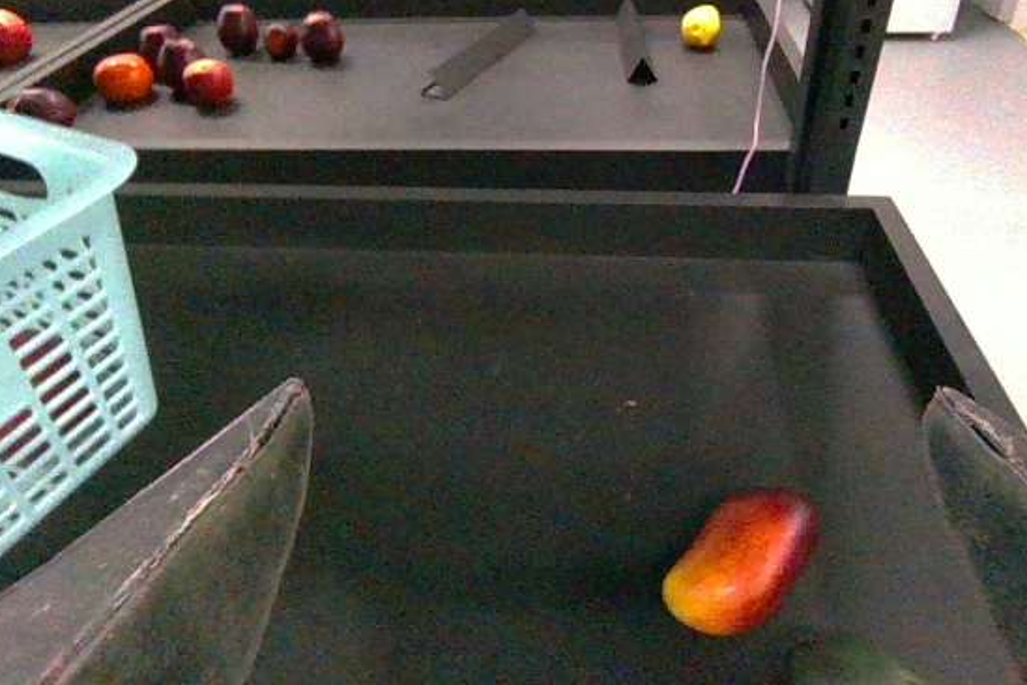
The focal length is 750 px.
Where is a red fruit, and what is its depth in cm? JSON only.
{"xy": [752, 549], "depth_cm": 46.5}
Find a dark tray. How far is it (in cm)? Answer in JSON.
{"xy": [549, 375], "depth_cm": 67.1}
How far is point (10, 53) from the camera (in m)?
1.355
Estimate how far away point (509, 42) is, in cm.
135.5
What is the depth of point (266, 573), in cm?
8.7
